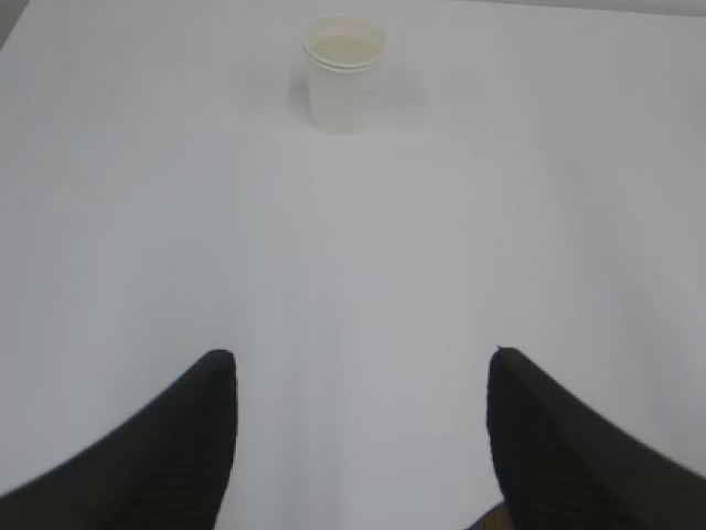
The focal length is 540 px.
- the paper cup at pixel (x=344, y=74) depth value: 45.8 centimeters
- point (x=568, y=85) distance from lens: 59.0 centimeters
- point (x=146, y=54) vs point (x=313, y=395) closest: Point (x=313, y=395)
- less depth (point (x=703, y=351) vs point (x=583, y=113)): Point (x=703, y=351)
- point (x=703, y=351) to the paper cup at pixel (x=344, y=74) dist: 35.5 centimeters
